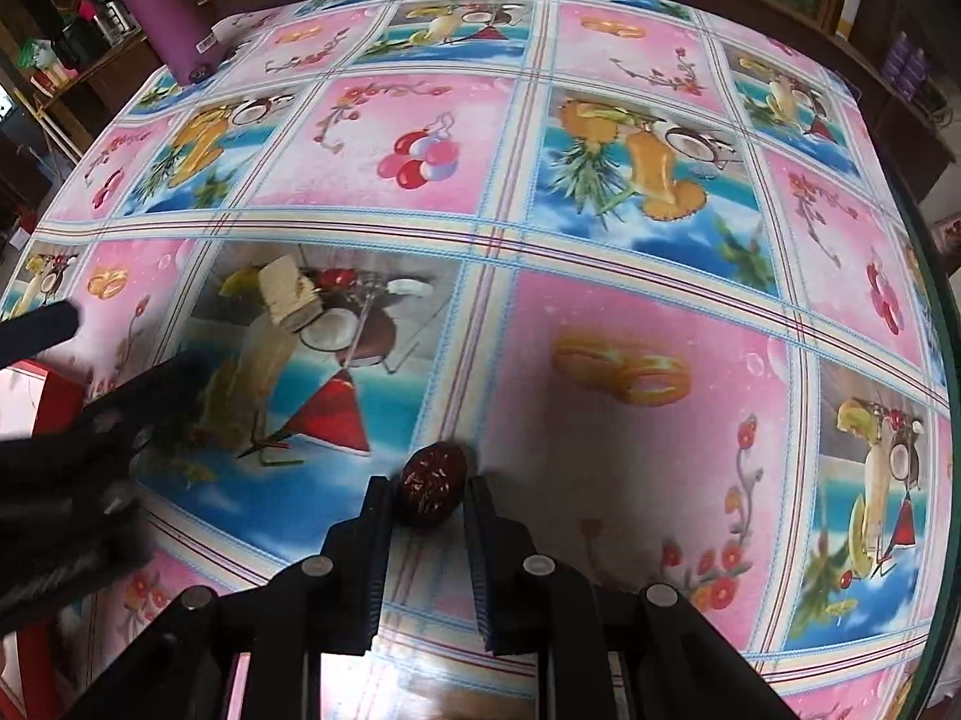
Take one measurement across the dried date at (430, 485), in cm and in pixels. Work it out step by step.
True size ≈ 2.8 cm
Endpoints: (419, 529), (443, 440)
Size in pixels = sqrt((443 - 419)^2 + (529 - 440)^2) = 92 px
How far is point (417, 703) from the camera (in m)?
0.106
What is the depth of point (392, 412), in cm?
14.0
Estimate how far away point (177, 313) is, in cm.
17.2
